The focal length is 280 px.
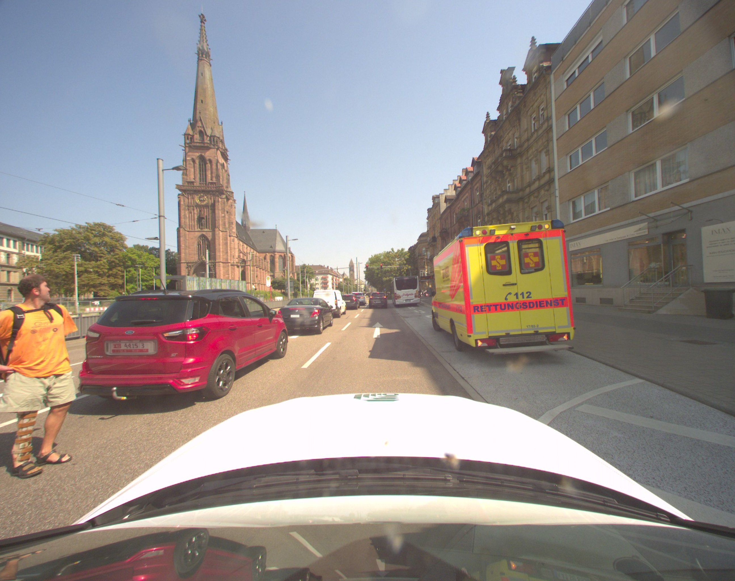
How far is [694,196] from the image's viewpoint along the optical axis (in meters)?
11.3

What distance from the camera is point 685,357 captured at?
16.4 feet

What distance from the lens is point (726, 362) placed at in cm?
459

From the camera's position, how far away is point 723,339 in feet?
21.8

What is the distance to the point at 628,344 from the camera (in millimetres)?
6328

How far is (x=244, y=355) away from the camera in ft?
15.8

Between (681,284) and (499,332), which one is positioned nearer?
(499,332)

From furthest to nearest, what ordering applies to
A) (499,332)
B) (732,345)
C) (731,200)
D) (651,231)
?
(651,231) > (731,200) > (732,345) > (499,332)

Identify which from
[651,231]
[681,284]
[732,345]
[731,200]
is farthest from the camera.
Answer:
[651,231]

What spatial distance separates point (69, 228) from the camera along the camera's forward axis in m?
56.2

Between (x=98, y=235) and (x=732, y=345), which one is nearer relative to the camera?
(x=732, y=345)

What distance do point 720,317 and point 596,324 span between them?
4.21 metres

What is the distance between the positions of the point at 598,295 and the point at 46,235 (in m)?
89.3

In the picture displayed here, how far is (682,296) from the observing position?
11.3m

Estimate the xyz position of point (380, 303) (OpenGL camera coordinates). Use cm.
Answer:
(75, -140, -2680)

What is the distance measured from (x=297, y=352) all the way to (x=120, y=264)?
75.4 m

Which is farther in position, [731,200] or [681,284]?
[681,284]

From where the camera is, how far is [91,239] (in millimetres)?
57835

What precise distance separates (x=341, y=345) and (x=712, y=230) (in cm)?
1497

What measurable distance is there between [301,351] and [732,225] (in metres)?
15.9

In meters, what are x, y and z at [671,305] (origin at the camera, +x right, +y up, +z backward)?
(12.23, -0.66, -11.24)

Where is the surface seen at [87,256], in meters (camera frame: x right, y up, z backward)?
(-60.07, 6.75, -57.93)

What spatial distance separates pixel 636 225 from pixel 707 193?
305 cm
